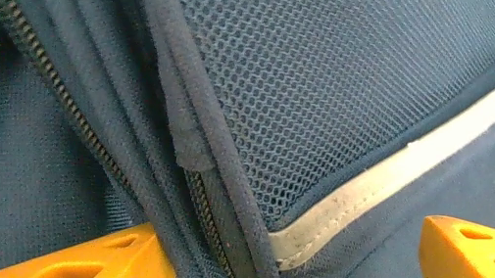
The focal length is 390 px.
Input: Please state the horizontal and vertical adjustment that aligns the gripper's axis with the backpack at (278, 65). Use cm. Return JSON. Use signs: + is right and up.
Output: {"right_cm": -0.5, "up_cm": 4.1}
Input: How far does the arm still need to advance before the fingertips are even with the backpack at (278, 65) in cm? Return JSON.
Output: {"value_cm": 1.3}
